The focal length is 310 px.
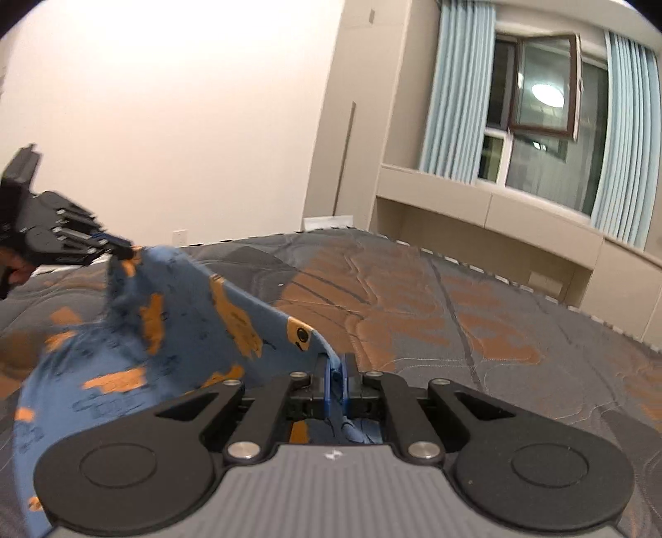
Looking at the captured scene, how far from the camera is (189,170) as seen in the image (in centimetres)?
142.5

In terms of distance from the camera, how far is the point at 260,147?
5.592 ft

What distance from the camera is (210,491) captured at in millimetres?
43

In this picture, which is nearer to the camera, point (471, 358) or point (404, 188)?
point (471, 358)

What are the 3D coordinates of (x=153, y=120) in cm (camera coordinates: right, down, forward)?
(-89.6, -83.8, 115.1)

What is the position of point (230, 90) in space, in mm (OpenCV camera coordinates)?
(-583, -1110, 1380)

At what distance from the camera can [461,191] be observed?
1.511 meters

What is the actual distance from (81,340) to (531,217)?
1750 millimetres

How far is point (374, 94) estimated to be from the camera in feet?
5.441

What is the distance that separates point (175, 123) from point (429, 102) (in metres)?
1.783

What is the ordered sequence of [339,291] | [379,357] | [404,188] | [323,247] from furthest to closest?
[404,188]
[323,247]
[339,291]
[379,357]

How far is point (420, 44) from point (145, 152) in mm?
1897

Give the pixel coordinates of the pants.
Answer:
(178, 331)

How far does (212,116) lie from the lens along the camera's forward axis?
4.531 ft

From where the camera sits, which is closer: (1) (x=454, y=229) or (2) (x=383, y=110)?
(2) (x=383, y=110)

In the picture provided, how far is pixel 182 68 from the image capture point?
3.664 ft

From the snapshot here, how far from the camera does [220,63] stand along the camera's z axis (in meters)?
1.247

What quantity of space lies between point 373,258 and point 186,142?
1.183m
